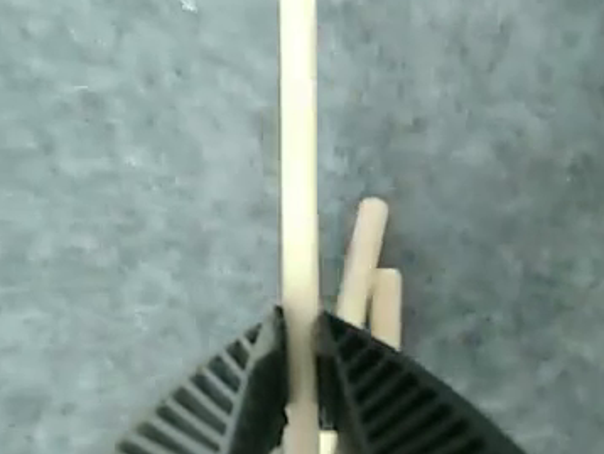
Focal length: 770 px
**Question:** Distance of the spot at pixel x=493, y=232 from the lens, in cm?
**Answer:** about 17.7 centimetres

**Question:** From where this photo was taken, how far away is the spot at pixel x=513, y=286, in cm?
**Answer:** about 17.6 centimetres

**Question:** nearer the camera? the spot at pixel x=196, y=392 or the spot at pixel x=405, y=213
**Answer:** the spot at pixel x=196, y=392

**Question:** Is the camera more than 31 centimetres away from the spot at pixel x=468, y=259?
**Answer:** no

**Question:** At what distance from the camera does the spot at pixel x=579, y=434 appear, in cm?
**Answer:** about 17.4 centimetres

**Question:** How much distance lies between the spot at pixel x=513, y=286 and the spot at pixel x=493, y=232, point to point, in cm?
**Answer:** about 1.3 centimetres

